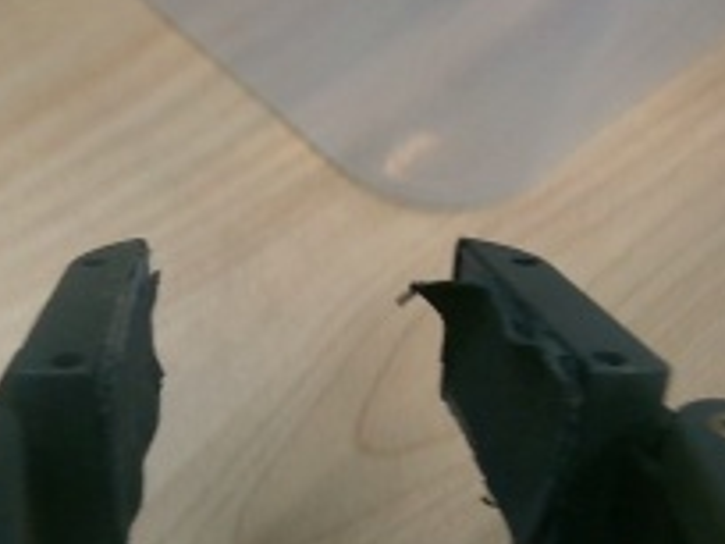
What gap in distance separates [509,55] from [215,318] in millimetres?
100

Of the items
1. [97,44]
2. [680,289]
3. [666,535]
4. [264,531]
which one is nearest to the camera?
[666,535]

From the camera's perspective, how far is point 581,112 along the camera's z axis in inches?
7.58

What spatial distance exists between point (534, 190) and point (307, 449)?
0.259ft

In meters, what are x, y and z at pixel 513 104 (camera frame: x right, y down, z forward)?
(0.034, -0.039, 0.192)

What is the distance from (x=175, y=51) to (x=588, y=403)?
149 millimetres

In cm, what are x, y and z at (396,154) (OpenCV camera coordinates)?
(0.7, -2.6, 18.1)

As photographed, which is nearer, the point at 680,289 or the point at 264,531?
the point at 264,531

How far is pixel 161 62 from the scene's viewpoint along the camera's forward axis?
0.192m

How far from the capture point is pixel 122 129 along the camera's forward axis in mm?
179

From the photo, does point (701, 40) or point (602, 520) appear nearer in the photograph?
point (602, 520)

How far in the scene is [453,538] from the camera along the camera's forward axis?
5.43 inches

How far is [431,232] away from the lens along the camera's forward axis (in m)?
0.172

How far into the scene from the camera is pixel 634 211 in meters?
0.180

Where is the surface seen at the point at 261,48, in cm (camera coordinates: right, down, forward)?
(-2.6, -5.6, 19.6)

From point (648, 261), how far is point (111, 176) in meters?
0.118

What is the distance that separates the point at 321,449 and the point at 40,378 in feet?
0.256

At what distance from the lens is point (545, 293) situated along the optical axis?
0.098m

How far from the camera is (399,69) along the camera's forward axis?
0.639 ft

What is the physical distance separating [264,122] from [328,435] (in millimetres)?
78

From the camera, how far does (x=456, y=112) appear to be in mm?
189

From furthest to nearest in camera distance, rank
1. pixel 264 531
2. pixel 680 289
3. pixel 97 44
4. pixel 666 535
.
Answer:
1. pixel 97 44
2. pixel 680 289
3. pixel 264 531
4. pixel 666 535

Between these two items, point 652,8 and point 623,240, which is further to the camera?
point 652,8
